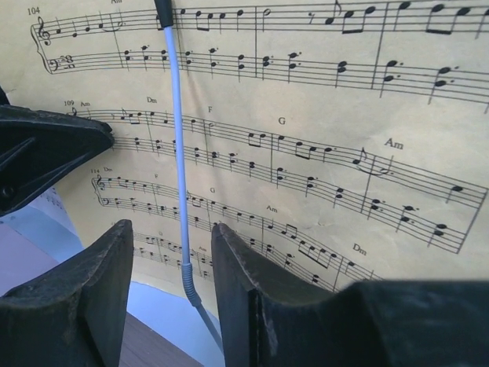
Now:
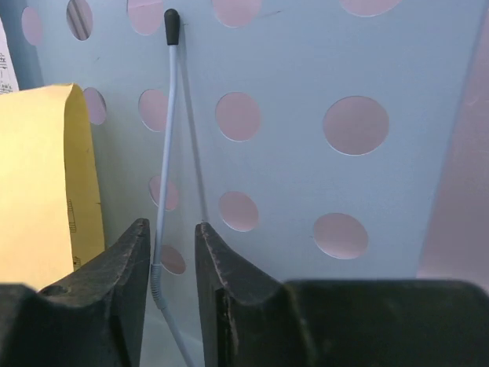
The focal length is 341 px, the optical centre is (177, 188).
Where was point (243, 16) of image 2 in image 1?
out of view
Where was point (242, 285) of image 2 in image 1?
on the gripper
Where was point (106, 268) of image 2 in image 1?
on the gripper
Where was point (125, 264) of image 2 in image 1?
on the gripper
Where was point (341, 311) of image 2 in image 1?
on the gripper
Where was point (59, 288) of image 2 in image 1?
on the gripper
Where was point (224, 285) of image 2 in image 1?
on the gripper
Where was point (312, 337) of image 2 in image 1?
on the gripper
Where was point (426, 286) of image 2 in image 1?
on the gripper
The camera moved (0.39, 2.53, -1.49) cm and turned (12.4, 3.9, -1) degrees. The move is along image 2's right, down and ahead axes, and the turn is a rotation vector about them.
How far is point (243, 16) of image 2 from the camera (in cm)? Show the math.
Same point in image 1: out of view, so can't triangulate
Depth ~ 11.9 cm
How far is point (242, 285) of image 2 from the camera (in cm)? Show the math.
Same point in image 1: it moves with the camera, so can't triangulate
Depth ~ 7.8 cm
